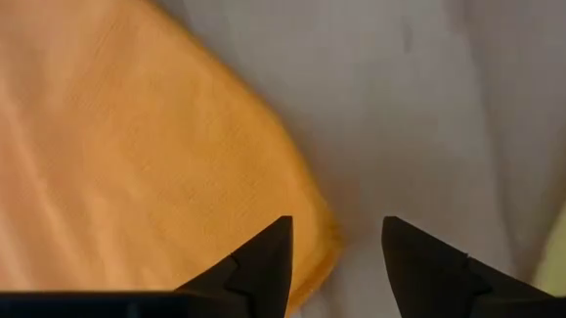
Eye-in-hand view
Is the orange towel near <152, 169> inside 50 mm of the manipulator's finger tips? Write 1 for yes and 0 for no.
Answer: 0
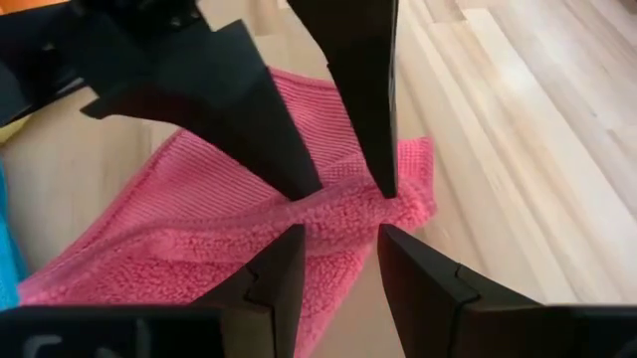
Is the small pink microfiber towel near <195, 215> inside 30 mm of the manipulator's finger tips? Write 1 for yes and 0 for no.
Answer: 0
